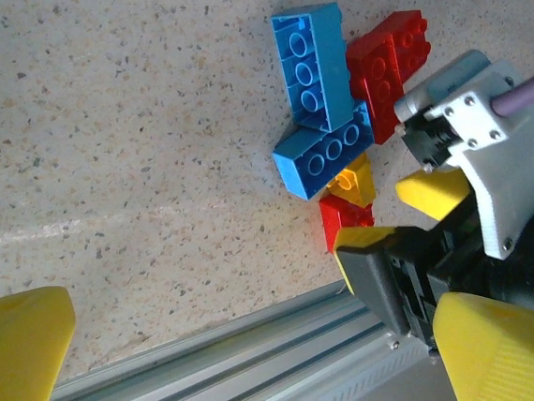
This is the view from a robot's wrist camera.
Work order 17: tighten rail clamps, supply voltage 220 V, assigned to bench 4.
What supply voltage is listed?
220 V
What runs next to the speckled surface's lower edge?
A silver metal rail
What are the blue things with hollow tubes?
Toy building bricks
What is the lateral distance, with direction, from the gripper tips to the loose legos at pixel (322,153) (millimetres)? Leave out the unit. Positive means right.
41
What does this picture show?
Red, blue and yellow toy bricks lie on a speckled surface beside a metal rail, with yellow-tipped robot gripper parts around them.
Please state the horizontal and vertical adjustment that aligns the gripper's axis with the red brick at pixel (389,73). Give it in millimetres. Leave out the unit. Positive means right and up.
(85, 26)
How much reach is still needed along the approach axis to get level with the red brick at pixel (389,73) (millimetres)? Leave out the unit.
167
